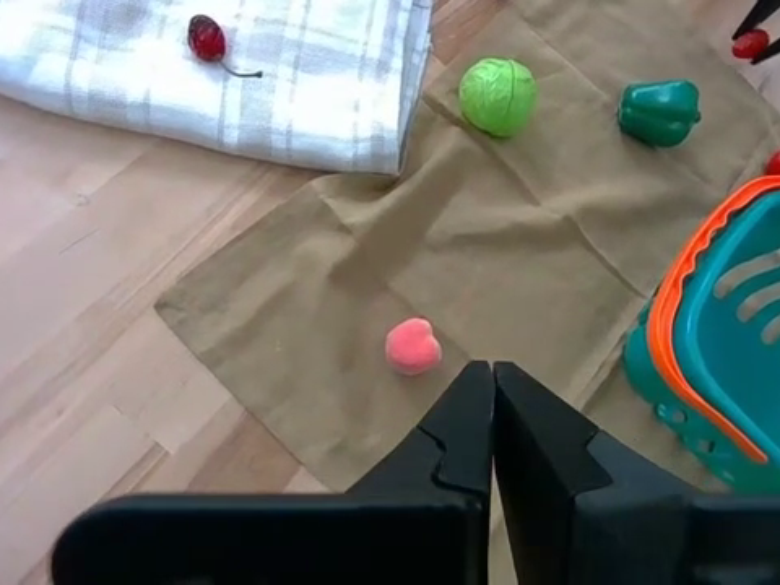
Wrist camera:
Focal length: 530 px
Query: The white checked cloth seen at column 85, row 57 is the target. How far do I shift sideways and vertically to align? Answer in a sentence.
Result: Depth aside, aligning with the white checked cloth seen at column 85, row 57 needs a move of 209 mm to the left and 81 mm up.
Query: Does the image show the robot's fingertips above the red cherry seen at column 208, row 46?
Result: No.
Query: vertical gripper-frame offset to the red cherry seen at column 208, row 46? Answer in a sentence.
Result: In the eye-in-hand camera, the up/down gap between the gripper's aim and the red cherry seen at column 208, row 46 is 88 mm up.
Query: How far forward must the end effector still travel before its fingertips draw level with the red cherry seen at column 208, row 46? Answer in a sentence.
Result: The gripper's remaining advance to be level with the red cherry seen at column 208, row 46 is 230 mm.
